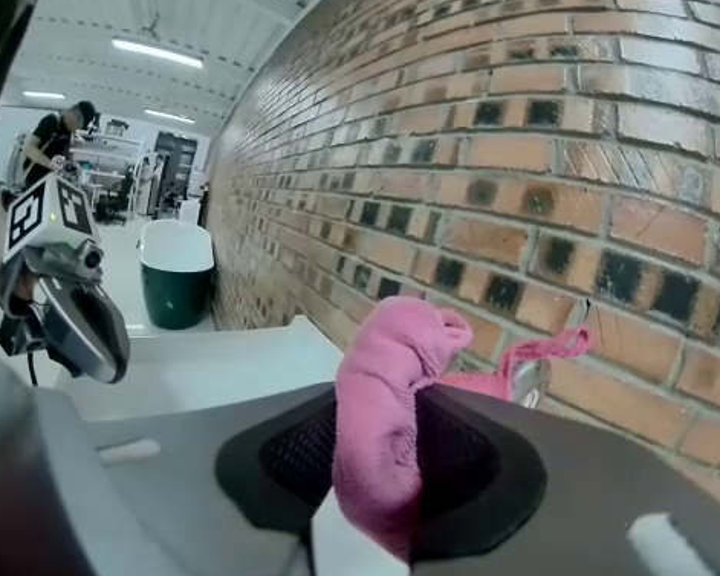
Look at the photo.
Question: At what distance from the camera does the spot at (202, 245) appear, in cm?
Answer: About 194.2 cm.

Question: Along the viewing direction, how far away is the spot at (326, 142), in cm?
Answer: About 55.9 cm.

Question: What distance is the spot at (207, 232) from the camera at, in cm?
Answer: About 218.6 cm.

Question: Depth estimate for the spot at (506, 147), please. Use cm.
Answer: About 23.1 cm.

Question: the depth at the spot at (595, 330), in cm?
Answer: About 16.9 cm.

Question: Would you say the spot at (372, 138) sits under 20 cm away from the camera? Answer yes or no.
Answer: No.

